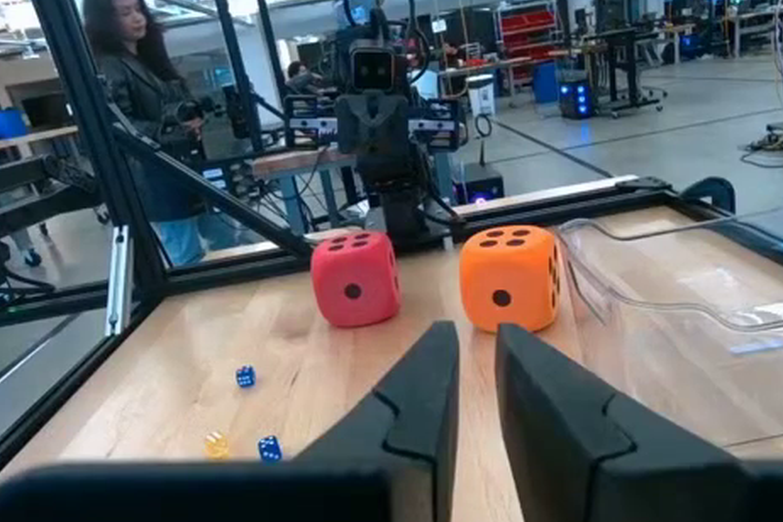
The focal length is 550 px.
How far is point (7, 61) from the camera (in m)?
4.07
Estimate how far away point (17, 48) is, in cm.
410.5
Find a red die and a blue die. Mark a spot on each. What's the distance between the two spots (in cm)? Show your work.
Red die: at (355, 278), depth ≈ 55.4 cm
Blue die: at (246, 373), depth ≈ 50.4 cm
Gap in the image plane ≈ 12.6 cm
Depth gap = 55.4 - 50.4 = 5.0 cm
Total distance = sqrt(gap in the image plane^2 + depth gap^2) = sqrt(12.6^2 + 5.0^2) = 13.6 cm
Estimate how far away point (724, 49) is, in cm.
515.2
